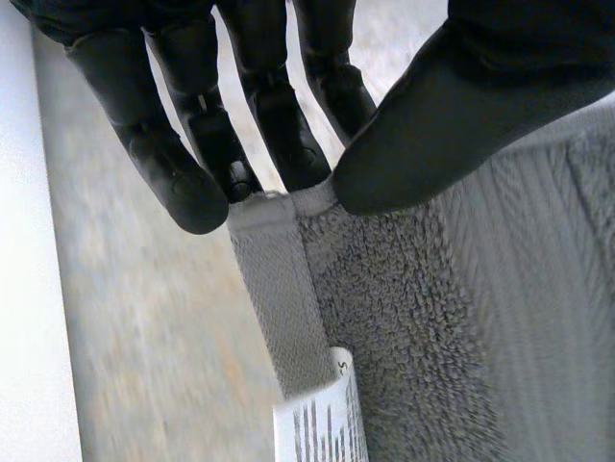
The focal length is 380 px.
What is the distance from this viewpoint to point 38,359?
0.475 m

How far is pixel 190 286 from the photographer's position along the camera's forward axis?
0.570 metres

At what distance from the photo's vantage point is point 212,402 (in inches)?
20.21

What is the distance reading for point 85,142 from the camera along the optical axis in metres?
0.663

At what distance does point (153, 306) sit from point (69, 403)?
0.526 feet

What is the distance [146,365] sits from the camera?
21.05 inches

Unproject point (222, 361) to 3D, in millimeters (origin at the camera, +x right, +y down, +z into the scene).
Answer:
(-121, 179, 531)

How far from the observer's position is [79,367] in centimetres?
53.9

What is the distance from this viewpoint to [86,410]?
1.688 ft

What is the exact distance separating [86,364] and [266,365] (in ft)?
0.862

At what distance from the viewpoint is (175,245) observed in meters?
0.593

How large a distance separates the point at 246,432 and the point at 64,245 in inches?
15.77

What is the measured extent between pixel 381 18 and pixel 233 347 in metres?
0.857

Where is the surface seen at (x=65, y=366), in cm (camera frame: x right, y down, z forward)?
(-33.8, 18.4, 52.0)

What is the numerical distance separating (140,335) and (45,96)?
1.628 feet

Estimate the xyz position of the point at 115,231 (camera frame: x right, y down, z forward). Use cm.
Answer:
(-30.9, -0.4, 60.3)

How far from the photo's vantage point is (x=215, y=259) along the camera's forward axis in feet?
1.915

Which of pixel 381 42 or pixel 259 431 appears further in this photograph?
pixel 381 42

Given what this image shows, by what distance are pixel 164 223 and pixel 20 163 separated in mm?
237

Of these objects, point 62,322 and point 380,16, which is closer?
point 62,322
